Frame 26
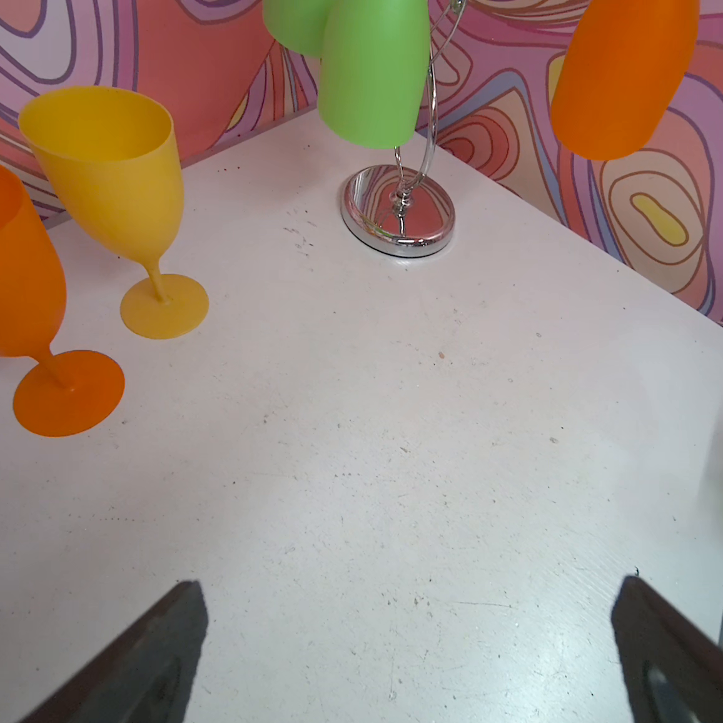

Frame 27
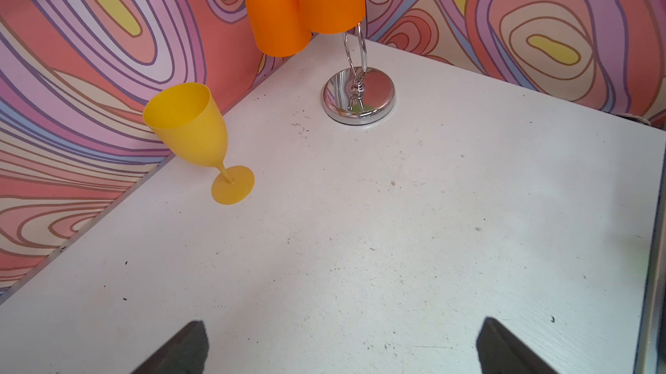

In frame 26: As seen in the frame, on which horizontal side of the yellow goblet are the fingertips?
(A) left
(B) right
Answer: B
